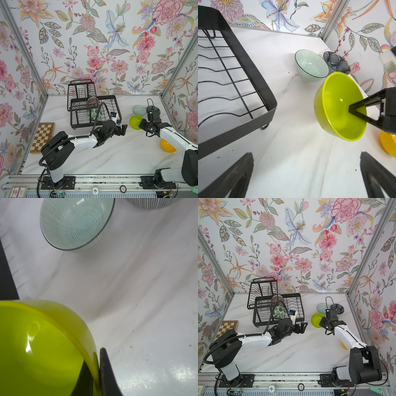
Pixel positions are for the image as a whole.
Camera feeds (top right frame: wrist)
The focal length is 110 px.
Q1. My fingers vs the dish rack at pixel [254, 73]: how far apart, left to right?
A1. For the dish rack at pixel [254, 73]: 10.2 centimeters to the left.

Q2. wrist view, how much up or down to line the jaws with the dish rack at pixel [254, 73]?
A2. Jog 2.5 centimeters up.

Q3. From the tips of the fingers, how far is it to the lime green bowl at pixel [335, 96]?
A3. approx 18.0 centimeters

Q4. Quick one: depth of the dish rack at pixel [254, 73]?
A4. 22.3 centimeters, roughly.

